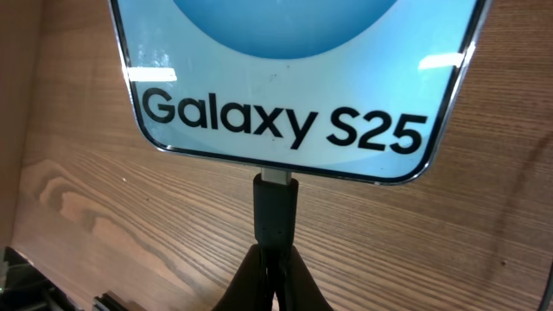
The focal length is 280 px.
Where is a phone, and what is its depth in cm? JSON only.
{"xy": [298, 85], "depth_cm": 5.8}
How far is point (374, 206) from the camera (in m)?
0.272
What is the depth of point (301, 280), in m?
0.067
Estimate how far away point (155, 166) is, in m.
0.429
